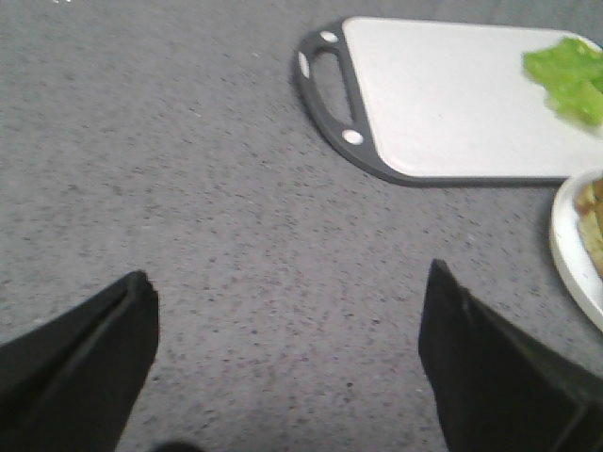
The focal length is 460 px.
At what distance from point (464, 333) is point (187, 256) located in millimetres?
216

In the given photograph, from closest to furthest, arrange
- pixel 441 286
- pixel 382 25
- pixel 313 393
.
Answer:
pixel 441 286 → pixel 313 393 → pixel 382 25

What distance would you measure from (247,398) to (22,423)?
188 mm

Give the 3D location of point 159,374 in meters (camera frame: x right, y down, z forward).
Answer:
(-0.073, 0.087, 0.240)

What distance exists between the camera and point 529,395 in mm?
74

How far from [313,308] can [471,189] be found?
0.167 meters

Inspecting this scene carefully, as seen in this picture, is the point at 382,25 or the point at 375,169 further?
the point at 382,25

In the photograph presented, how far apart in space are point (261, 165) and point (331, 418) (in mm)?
180

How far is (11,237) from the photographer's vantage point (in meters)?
0.278

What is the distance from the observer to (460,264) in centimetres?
31.1

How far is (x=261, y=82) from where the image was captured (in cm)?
40.6

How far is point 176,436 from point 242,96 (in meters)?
0.263

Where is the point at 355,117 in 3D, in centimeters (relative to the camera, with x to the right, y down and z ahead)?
(4.4, -7.3, 38.5)

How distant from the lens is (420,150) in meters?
0.369

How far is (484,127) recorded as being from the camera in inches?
15.76

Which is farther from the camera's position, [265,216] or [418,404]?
[265,216]

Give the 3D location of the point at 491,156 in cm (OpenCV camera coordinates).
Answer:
(15.3, -3.9, 37.6)

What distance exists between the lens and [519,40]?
1.666 feet

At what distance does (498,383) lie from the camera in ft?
0.272

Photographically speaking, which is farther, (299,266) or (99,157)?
(99,157)

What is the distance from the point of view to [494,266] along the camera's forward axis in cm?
31.4

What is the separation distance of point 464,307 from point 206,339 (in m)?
0.187

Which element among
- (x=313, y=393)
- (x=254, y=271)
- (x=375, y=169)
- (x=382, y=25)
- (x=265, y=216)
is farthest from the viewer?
(x=382, y=25)
